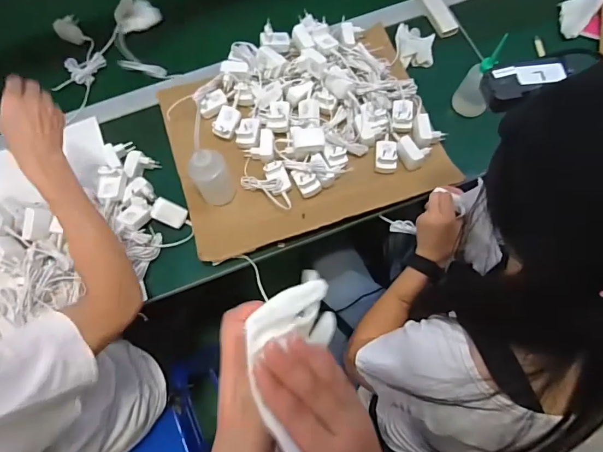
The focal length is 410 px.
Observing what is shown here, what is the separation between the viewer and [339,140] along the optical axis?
2.548 feet

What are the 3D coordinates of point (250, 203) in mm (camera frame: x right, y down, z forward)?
(-99, -44, 802)

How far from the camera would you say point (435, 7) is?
89.5cm

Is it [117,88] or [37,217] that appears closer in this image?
[37,217]

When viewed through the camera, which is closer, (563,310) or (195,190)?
(563,310)

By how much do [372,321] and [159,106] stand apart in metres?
0.605

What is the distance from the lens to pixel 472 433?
1.394 feet

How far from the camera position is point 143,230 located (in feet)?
2.459

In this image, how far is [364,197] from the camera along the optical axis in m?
0.815

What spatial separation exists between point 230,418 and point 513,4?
1020mm

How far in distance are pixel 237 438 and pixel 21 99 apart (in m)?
0.536

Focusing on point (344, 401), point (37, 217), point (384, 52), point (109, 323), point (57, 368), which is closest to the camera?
point (344, 401)

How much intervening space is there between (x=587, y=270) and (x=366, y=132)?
1.585 ft

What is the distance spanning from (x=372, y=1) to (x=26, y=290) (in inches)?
46.81

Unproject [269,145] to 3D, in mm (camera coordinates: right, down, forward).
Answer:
(-61, -153, 785)

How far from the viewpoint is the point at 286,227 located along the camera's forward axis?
0.793m

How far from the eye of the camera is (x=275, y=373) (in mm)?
297

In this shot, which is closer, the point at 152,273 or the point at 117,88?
the point at 152,273

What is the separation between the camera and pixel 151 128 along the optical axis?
85.5cm

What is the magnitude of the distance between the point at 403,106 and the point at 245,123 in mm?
311

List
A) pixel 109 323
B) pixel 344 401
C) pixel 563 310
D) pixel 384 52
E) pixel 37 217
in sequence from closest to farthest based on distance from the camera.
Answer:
pixel 344 401, pixel 563 310, pixel 109 323, pixel 37 217, pixel 384 52

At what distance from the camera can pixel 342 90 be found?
31.76 inches

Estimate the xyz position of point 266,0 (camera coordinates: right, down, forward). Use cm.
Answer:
(-10.8, -69.1, 126.8)
